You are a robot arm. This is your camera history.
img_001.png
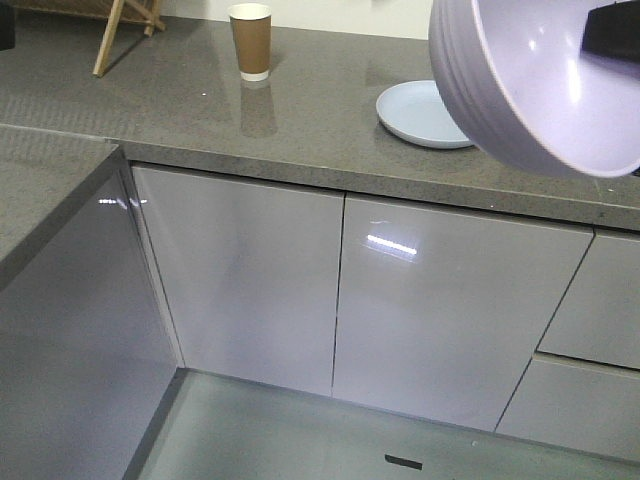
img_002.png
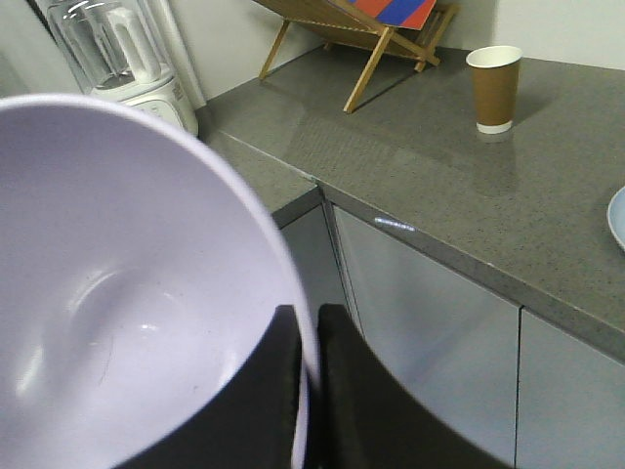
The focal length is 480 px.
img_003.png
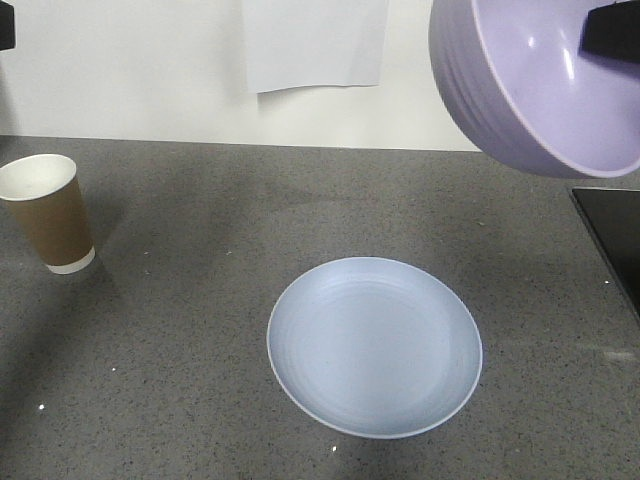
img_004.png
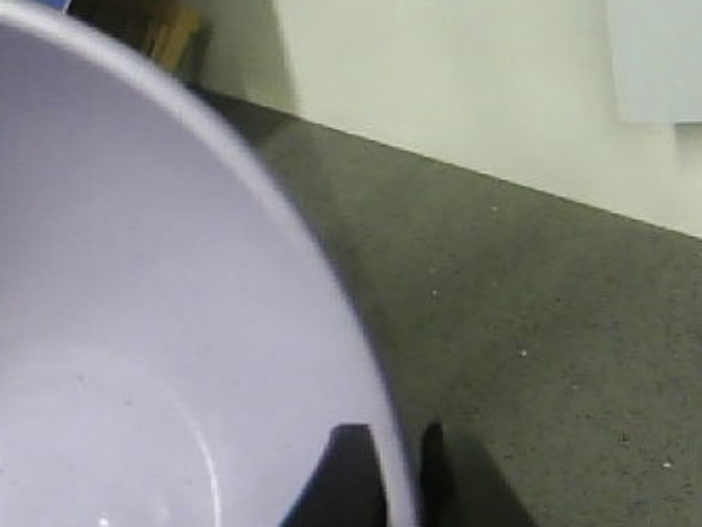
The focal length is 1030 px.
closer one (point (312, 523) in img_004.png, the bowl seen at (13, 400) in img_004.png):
point (312, 523) in img_004.png
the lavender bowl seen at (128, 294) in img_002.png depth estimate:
16.3 cm
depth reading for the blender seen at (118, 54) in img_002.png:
110.8 cm
